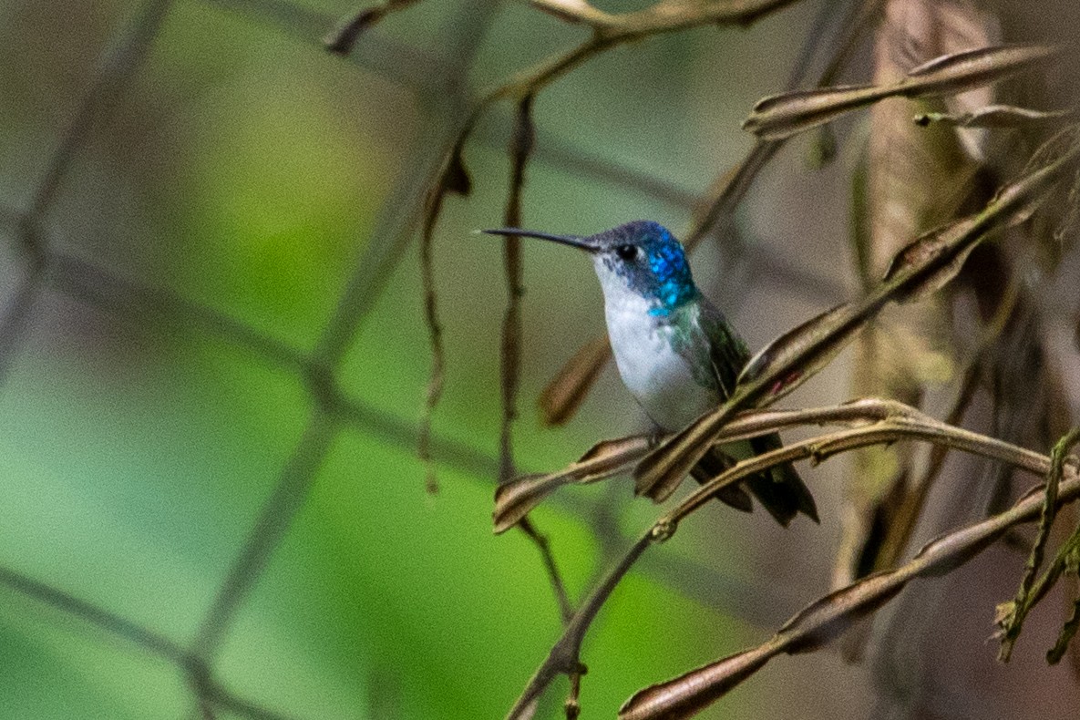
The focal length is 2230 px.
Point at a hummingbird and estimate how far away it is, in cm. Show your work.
Position in the image: (677, 353)
Opposite edges: (600, 233), (787, 521)
Apparent span = √((787 − 600)² + (521 − 233)²) = 343 px
Physical span ≈ 6.1 cm
Distance from the camera = focal length × physical span ÷ apparent span = 2230 × 6.1 ÷ 343 = 39.7 cm
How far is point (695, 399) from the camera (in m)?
0.391
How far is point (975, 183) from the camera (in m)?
0.396
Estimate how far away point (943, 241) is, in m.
0.315
